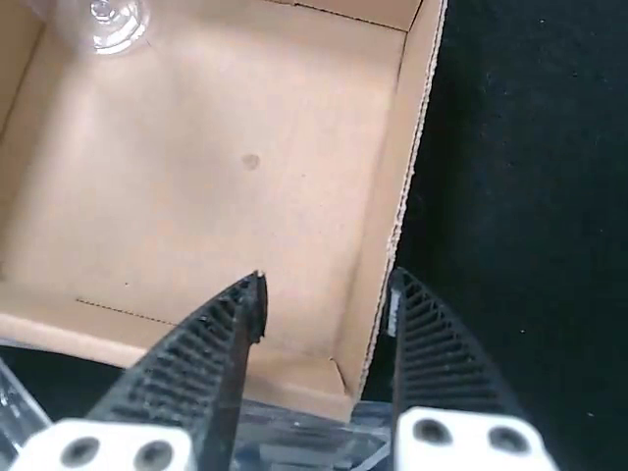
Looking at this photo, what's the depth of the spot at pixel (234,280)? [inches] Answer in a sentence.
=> The distance from the camera to the spot at pixel (234,280) is 7.1 in.
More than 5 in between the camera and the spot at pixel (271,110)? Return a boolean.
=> true
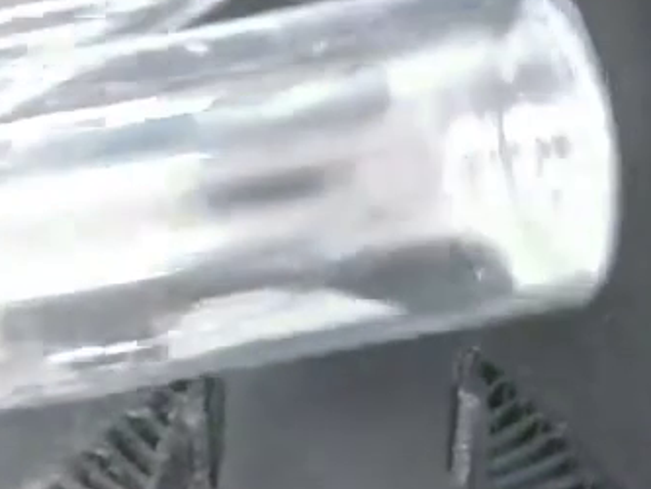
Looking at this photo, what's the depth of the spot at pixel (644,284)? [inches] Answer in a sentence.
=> The distance from the camera to the spot at pixel (644,284) is 5.5 in.
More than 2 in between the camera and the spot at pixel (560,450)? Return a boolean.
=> true
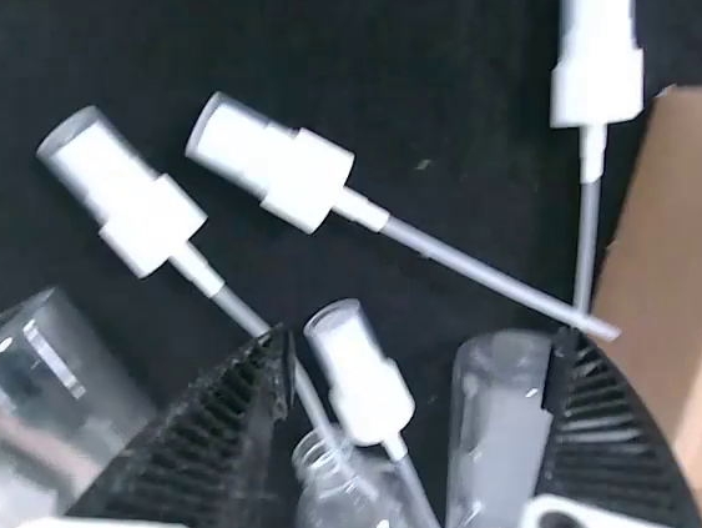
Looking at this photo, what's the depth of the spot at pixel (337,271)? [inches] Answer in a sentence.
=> The distance from the camera to the spot at pixel (337,271) is 7.1 in.
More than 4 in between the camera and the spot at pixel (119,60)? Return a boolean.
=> true
